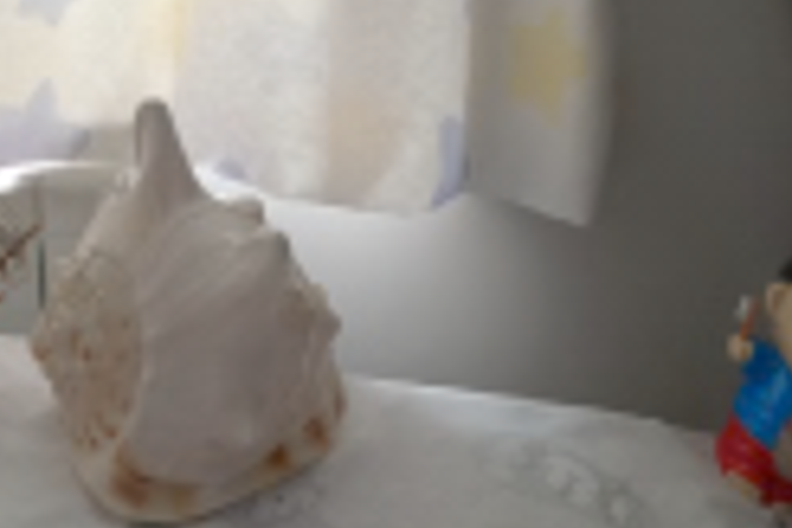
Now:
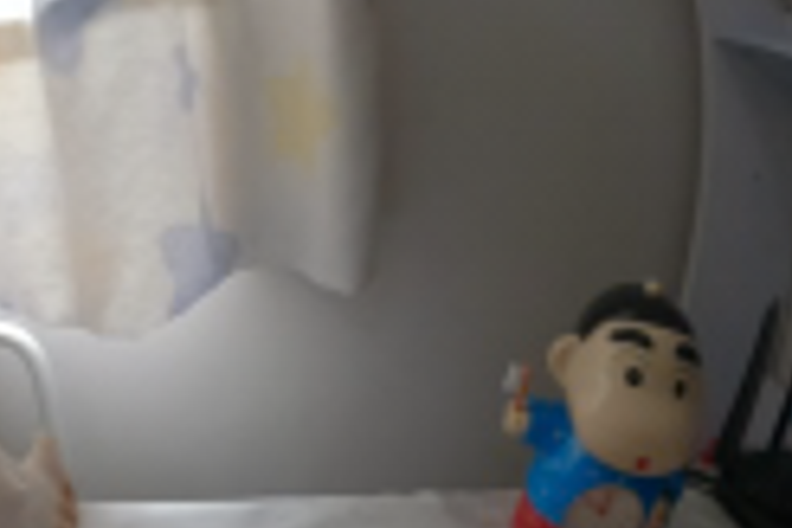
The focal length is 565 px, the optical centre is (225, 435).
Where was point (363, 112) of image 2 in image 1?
[608, 69]
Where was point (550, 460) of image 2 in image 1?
[759, 390]
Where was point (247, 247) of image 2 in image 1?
[475, 173]
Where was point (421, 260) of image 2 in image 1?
[616, 221]
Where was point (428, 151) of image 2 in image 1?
[630, 124]
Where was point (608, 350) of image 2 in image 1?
out of view
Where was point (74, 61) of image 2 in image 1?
out of view
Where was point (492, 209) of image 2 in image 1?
[673, 189]
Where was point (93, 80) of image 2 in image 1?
out of view
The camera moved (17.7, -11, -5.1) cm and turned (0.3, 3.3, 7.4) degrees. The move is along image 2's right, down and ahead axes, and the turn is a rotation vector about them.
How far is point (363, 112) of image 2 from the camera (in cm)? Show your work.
Same point in image 1: (608, 69)
Lens distortion: too large to triangulate
Depth ~ 42.0 cm
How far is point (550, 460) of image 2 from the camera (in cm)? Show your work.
Same point in image 1: (759, 390)
Lens distortion: too large to triangulate
Depth ~ 36.4 cm
